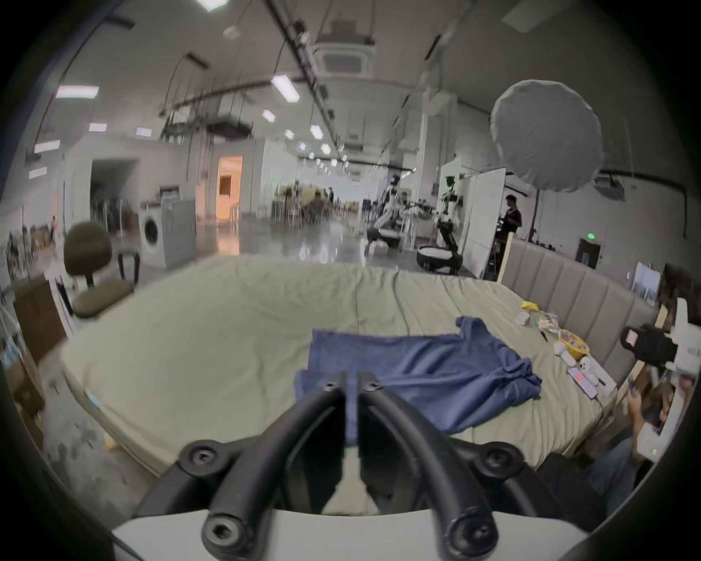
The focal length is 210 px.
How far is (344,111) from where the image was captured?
6.419 metres

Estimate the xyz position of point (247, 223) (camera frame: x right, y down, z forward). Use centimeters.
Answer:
(-313.3, -175.2, 567.1)

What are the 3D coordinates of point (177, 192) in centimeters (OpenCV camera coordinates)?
(-598.0, -305.7, 508.1)

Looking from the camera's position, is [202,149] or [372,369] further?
[202,149]

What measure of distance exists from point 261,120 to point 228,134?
1.443 meters

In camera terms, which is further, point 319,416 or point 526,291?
point 526,291

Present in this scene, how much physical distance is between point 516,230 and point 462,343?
4389 mm

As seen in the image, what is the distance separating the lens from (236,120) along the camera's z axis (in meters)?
4.707

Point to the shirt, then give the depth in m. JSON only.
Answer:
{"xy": [417, 363], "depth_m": 0.478}

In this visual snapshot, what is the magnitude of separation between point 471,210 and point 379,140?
18.363 feet

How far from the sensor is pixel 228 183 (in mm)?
6139

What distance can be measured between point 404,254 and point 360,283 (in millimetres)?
3159

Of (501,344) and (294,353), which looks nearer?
(294,353)

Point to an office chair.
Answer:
(92, 272)

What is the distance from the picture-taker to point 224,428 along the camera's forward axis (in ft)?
0.831

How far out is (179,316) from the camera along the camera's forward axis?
1.681 ft

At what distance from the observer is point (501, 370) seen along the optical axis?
45.4 centimetres

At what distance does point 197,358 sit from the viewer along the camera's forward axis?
0.384 m

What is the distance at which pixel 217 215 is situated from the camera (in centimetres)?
637.7
